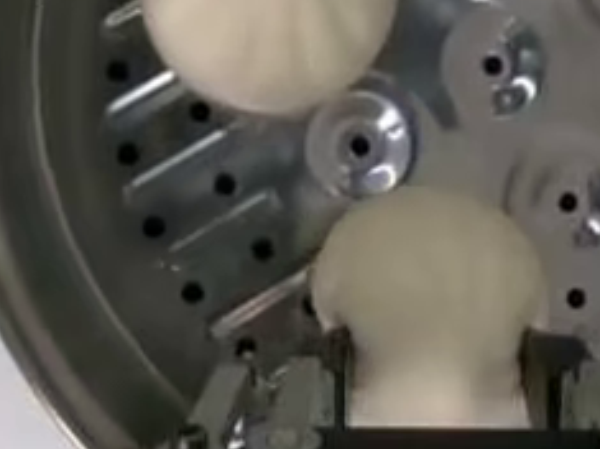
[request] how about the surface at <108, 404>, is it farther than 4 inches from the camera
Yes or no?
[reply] yes
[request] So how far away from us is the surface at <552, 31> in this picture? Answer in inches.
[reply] 10.4 inches from the camera.
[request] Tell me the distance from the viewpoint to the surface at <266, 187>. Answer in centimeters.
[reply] 26.0 centimeters.
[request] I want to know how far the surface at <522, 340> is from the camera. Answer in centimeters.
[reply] 22.9 centimeters or so.
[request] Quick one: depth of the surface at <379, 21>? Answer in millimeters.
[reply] I'd say 234 millimeters.
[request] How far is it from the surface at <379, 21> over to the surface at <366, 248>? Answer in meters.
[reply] Somewhere around 0.065 meters.
